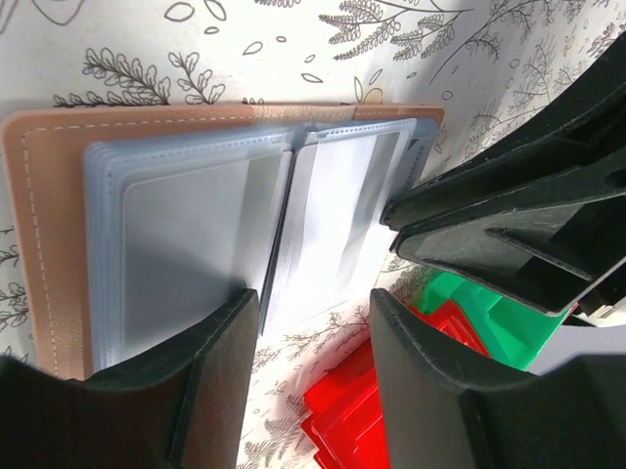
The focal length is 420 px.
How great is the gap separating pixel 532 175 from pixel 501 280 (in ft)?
0.151

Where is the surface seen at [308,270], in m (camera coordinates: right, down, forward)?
(-0.002, 0.015, 0.174)

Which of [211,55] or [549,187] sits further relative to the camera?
[549,187]

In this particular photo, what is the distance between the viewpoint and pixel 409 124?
0.547 ft

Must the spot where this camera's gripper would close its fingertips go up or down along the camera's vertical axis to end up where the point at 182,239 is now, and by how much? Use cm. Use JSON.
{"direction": "up", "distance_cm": 1.9}

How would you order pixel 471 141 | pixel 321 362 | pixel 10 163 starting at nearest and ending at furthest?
pixel 10 163, pixel 471 141, pixel 321 362

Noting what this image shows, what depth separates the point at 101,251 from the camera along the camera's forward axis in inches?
4.06

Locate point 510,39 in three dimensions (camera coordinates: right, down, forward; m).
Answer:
(0.091, -0.090, 0.193)

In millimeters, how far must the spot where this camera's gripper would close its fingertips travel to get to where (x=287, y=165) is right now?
46

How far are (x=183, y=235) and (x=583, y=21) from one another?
25.7 centimetres

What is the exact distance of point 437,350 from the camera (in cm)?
8.7

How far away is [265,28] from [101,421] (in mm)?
95

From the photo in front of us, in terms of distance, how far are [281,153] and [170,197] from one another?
37 mm

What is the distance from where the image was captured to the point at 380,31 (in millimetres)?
134

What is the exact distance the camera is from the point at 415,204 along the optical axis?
0.176m

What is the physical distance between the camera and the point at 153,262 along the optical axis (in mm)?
114

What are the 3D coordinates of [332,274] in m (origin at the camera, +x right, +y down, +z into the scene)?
(0.009, 0.018, 0.191)

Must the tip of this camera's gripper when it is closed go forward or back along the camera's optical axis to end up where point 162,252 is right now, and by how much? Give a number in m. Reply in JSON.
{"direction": "back", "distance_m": 0.034}

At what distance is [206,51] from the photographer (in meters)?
0.100

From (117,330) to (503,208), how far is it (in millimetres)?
134

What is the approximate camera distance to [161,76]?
9.6 centimetres

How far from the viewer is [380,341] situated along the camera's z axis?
0.383 ft

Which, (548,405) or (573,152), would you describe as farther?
(573,152)

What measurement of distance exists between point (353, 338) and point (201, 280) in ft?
0.532

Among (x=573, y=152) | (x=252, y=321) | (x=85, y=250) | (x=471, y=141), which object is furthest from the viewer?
(x=471, y=141)

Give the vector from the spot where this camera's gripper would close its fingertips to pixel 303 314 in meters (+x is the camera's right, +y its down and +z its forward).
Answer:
(-0.005, 0.017, 0.046)

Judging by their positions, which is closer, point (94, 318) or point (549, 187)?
point (94, 318)
